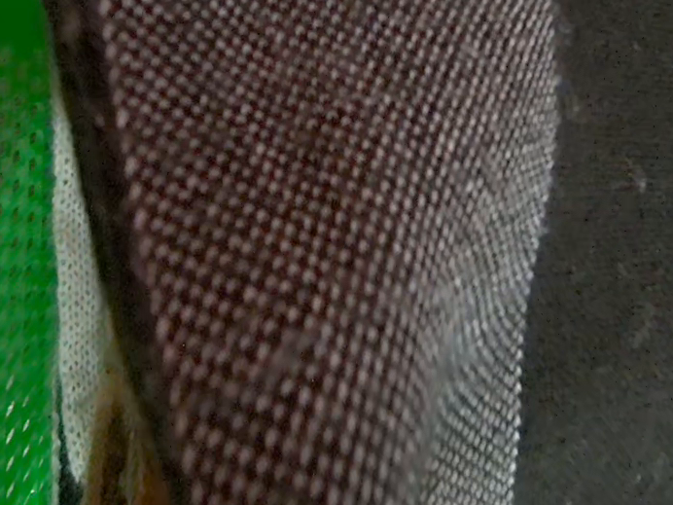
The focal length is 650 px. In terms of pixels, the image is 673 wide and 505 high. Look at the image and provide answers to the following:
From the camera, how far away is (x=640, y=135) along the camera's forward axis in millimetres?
126

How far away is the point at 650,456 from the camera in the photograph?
15.1 centimetres

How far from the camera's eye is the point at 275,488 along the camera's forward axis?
70 mm

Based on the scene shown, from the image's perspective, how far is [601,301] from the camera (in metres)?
0.13

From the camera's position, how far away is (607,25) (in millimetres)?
115

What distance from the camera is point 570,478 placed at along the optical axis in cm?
13.9
